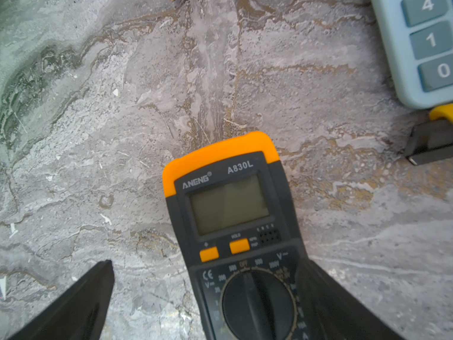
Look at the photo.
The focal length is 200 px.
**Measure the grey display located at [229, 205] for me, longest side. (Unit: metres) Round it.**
0.04m

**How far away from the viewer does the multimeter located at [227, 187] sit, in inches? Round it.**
5in

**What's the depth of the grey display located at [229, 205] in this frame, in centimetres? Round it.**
11cm

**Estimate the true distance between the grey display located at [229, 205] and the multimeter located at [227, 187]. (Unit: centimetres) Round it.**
1cm

